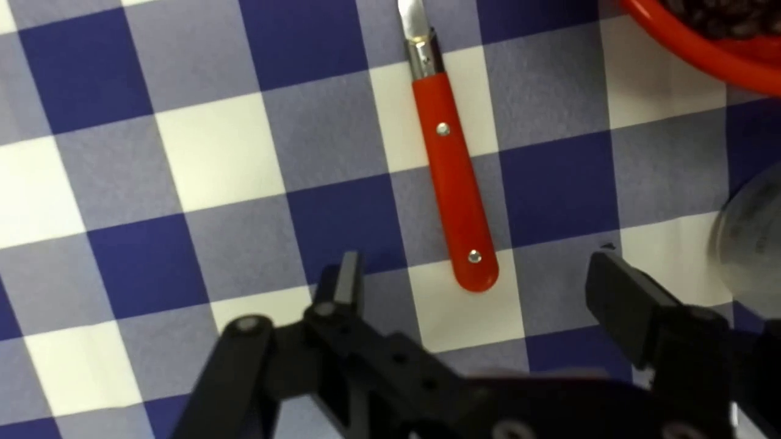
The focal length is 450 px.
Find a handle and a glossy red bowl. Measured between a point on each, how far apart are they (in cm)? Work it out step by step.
Handle: pixel (465, 224), depth: about 17.6 cm
Glossy red bowl: pixel (741, 61), depth: about 11.7 cm
Offset across the image: about 7.6 cm
Depth offset = 17.6 - 11.7 = 5.9 cm
Total distance = sqrt(offset across the image^2 + depth offset^2) = sqrt(7.6^2 + 5.9^2) = 9.6 cm
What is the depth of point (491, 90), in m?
0.173
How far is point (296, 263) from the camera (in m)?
0.191
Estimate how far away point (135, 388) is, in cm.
20.6
